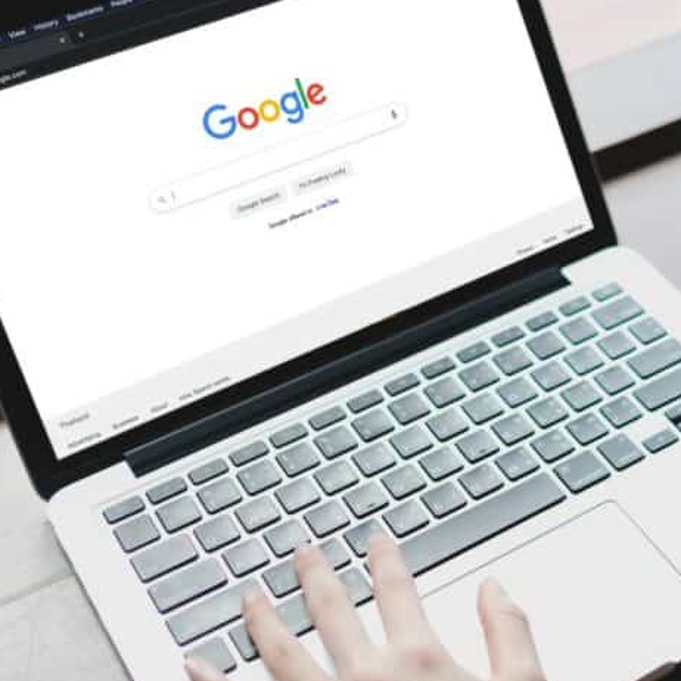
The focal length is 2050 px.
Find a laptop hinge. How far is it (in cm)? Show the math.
Location: (339, 372)
Opposite edges: (126, 462), (563, 271)
Span in pixels = sqrt((563 - 126)^2 + (462 - 271)^2) = 477 px
Actual span ≈ 22.0 cm
Distance from the camera = focal length * actual span / span in pixels = 2050 * 22.0 / 477 = 94.5 cm
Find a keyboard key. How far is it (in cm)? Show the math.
Location: (481, 522)
Opposite edges: (403, 560), (559, 487)
Span in pixels = sqrt((559 - 403)^2 + (560 - 487)^2) = 172 px
Actual span ≈ 7.5 cm
Distance from the camera = focal length * actual span / span in pixels = 2050 * 7.5 / 172 = 89.4 cm
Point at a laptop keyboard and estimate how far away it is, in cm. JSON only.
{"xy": [410, 465], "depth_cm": 91.2}
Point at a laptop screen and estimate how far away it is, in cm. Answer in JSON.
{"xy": [246, 161], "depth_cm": 91.6}
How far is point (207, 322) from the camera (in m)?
0.916
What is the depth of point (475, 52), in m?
0.955
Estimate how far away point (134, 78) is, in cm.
89.8
